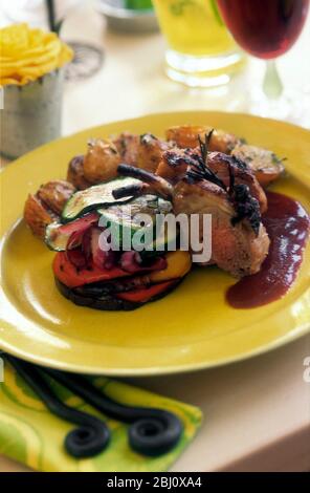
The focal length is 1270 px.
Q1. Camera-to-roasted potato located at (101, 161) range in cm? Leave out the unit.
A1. 99.9

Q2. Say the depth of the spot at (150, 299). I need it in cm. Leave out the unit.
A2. 89.2

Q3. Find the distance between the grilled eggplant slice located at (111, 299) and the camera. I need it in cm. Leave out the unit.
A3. 88.8

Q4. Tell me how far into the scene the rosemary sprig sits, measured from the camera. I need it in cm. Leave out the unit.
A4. 90.3

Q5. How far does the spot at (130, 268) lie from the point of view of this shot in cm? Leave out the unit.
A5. 87.9

